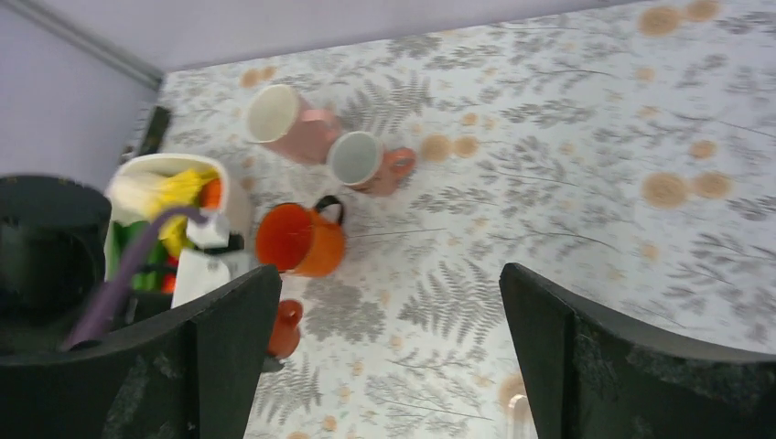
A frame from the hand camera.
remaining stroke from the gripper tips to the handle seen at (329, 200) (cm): 25.2
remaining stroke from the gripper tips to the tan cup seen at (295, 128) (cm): 32.3
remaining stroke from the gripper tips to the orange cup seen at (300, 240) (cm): 25.4
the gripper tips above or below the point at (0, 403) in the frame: above
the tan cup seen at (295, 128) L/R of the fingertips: left
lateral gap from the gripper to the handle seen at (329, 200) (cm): left: 7.5
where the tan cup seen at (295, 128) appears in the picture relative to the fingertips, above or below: above
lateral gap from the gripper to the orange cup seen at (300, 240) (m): left: 0.126
